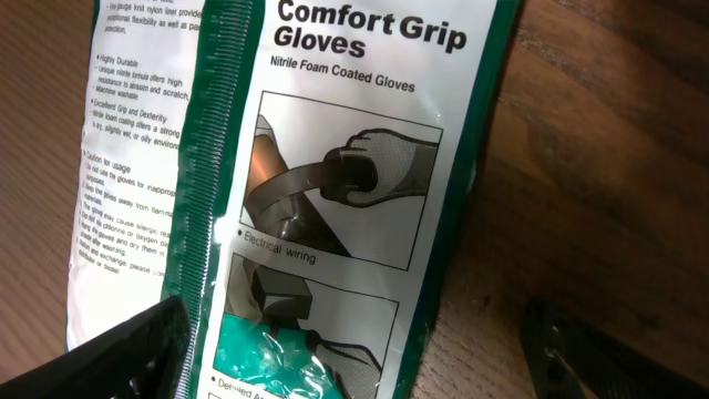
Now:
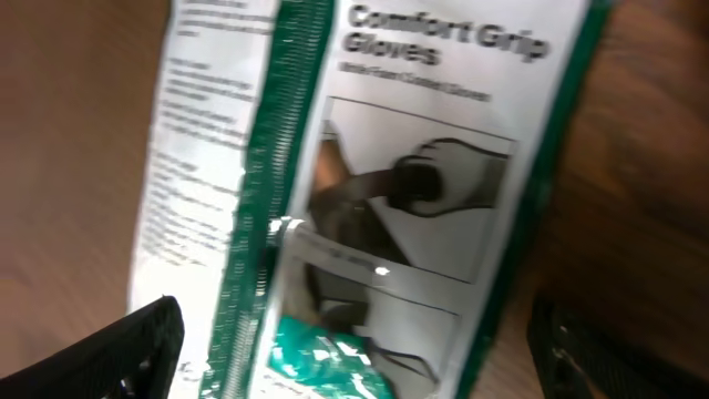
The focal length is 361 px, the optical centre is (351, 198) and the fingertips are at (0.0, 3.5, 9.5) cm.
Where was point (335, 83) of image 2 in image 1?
[267, 77]
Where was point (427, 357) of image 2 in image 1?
[369, 345]
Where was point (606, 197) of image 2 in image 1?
[528, 180]
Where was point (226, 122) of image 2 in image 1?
[158, 120]
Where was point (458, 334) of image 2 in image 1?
[396, 320]
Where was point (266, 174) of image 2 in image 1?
[201, 172]
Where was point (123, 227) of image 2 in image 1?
[59, 236]
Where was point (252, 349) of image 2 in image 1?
[198, 352]
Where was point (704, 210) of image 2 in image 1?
[613, 188]
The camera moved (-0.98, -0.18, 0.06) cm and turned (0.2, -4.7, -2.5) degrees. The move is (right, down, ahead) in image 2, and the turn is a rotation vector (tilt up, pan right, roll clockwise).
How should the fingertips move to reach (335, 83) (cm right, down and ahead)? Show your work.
Same point in image 1: (267, 77)
Lens distortion: small
With the camera's turn undone = (267, 77) rotated by (-0.2, 4.7, 2.5) degrees = (303, 77)
Parallax in x = 303 − 335 = -32 px
Pixels from centre = 303 − 351 = -48 px
Depth = (focal length × move right − pixels from centre × move ahead) / parallax = (361 × (-0.98) − (-48) × 0.06) / (-32) = (-353.78 − (-2.88)) / (-32) = -350.9 / (-32) = 11.0 cm
Right of the camera = (x − centre x) × depth / focal length = (335 − 351) × 11.0 / 361 = -0.5 cm
Down from the camera = (y − centre y) × depth / focal length = (83 − 198) × 11.0 / 361 = -3.5 cm
Offset = (right, down, depth) − fingertips = (-0.5, -3.5, 11.0) − (0.0, 3.5, 9.5) = (-0.5, -7.0, 1.5) cm
Would closing now pinch that exact spot? no
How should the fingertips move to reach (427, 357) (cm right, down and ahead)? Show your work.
Same point in image 1: (369, 345)
Lens distortion: small
With the camera's turn undone = (369, 345) rotated by (-0.2, 4.7, 2.5) degrees = (392, 349)
Parallax in x = 392 − 427 = -35 px
Pixels from centre = 392 − 351 = 41 px
Depth = (focal length × move right − pixels from centre × move ahead) / parallax = (361 × (-0.98) − 41 × 0.06) / (-35) = (-353.78 − 2.46) / (-35) = -356.24 / (-35) = 10.2 cm
Right of the camera = (x − centre x) × depth / focal length = (427 − 351) × 10.2 / 361 = 2.1 cm
Down from the camera = (y − centre y) × depth / focal length = (357 − 198) × 10.2 / 361 = 4.5 cm
Offset = (right, down, depth) − fingertips = (2.1, 4.5, 10.2) − (0.0, 3.5, 9.5) = (2.1, 1.0, 0.7) cm
Would closing now pinch that exact spot? maybe
